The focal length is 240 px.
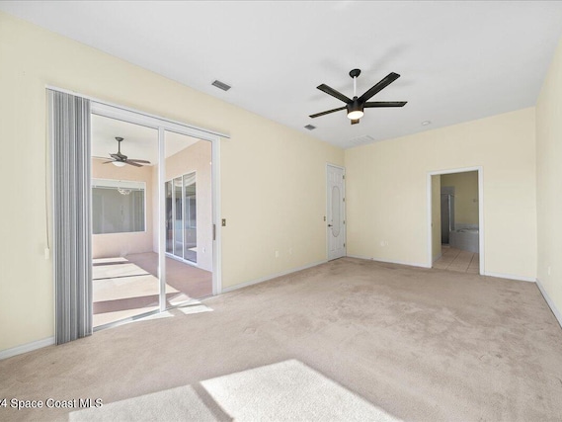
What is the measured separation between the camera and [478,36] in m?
2.39

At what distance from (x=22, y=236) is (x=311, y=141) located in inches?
194

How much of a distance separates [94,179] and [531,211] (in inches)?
261

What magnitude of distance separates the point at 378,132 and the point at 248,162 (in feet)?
10.1

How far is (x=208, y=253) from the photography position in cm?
463

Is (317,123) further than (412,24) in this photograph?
Yes

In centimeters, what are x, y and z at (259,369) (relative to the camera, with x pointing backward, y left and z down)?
(-196, 17, 128)

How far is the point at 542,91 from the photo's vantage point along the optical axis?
11.1 ft

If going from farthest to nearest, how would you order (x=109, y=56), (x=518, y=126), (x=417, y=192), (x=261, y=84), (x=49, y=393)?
(x=417, y=192), (x=518, y=126), (x=261, y=84), (x=109, y=56), (x=49, y=393)

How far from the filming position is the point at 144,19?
2.26 m

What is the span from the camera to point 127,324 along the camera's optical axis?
279 cm

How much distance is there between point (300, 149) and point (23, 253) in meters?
4.50

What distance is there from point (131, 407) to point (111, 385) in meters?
0.35

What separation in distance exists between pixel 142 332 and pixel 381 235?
525cm

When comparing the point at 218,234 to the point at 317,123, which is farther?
the point at 317,123

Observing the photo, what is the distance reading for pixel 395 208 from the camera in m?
5.70

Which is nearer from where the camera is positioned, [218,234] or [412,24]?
[412,24]

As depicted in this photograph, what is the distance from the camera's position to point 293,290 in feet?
12.8

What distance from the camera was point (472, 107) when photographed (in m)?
4.02

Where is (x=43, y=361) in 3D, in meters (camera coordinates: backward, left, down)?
(-2.11, 2.02, 1.28)

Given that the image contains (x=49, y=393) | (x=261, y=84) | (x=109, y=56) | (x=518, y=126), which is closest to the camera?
(x=49, y=393)

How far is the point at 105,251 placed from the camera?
323 cm

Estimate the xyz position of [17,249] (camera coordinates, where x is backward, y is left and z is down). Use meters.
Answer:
(-2.21, 2.35, 0.34)
